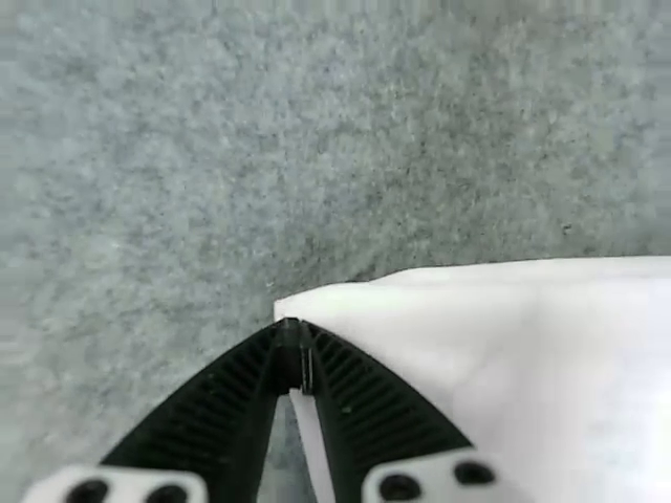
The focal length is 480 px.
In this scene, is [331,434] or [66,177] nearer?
[331,434]

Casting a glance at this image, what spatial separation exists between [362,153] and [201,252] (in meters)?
0.054

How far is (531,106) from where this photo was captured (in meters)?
0.145

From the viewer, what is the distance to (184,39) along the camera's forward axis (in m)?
0.131

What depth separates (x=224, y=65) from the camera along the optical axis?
0.434 feet

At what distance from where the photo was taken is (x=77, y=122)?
0.127 meters

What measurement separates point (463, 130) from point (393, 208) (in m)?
0.032

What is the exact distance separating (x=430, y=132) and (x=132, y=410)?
115 mm

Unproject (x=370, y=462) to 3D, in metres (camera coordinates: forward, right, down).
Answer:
(0.081, 0.008, 0.036)

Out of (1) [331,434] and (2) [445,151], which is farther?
(2) [445,151]

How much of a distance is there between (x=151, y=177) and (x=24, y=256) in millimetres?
39

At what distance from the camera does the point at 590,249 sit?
0.148 m

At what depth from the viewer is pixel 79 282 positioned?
128 mm

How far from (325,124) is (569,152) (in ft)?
0.249

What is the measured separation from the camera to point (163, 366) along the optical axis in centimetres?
13.1

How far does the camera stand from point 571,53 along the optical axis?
14.6 cm

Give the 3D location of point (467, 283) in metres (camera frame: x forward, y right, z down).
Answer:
(0.130, 0.039, 0.010)

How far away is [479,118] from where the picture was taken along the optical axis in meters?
0.143

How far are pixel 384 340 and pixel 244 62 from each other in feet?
0.280

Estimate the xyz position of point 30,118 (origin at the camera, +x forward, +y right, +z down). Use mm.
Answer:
(126, -77, -34)
